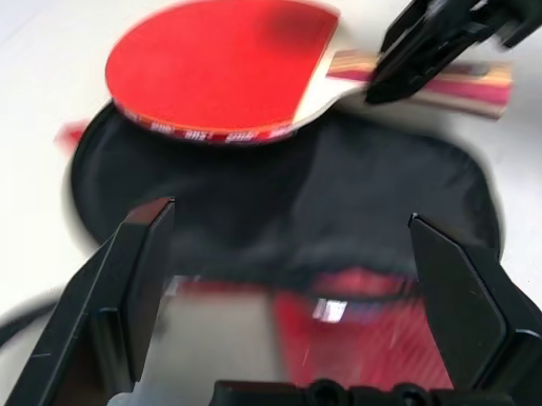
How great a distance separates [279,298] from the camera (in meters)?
0.245

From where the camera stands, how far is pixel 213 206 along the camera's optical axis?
0.277 meters

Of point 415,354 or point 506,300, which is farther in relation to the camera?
point 415,354

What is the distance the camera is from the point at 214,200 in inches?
11.02

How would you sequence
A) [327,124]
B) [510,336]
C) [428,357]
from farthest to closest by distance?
[327,124], [428,357], [510,336]

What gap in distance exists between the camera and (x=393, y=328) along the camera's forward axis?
0.760ft

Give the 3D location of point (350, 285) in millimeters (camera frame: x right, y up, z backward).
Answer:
(47, -48, -245)

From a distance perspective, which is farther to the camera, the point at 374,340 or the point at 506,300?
the point at 374,340

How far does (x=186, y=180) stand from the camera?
289 millimetres

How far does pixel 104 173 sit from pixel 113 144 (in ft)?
0.083

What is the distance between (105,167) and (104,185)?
0.016 m

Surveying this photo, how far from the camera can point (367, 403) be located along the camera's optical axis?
6.0 cm

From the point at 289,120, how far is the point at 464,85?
10.8 centimetres

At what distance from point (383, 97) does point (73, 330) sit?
0.230 meters

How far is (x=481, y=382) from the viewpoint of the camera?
0.291 feet

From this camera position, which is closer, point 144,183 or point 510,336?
point 510,336

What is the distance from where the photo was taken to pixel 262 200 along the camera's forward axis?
0.277m

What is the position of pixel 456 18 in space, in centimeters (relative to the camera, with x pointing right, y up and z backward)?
(8.6, 8.6, -19.5)

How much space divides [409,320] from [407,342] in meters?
0.012

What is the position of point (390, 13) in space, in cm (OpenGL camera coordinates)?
(10.7, 17.1, -37.3)

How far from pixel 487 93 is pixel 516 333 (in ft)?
0.684

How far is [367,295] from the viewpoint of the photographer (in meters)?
0.242

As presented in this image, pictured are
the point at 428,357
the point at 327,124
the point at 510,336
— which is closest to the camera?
the point at 510,336
